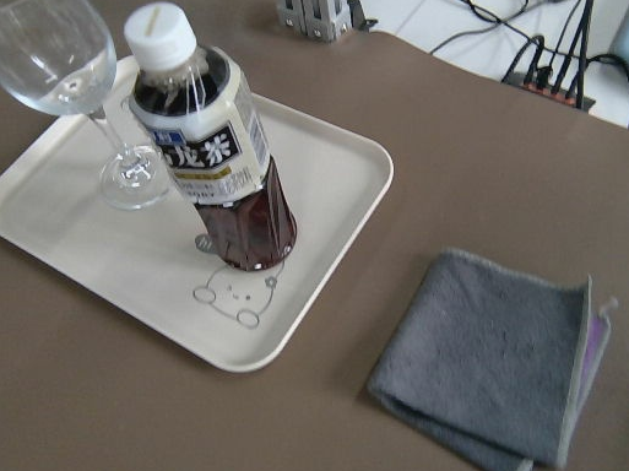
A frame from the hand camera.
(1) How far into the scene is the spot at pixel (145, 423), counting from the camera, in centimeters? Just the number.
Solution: 39.3
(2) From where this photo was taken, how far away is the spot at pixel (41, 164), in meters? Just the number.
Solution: 0.528
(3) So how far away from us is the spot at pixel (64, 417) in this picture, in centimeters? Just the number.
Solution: 40.3
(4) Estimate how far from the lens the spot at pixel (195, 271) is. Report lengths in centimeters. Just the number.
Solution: 45.0
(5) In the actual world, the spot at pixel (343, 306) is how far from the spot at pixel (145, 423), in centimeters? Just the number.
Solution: 16.1
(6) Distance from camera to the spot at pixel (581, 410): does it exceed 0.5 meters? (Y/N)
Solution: N
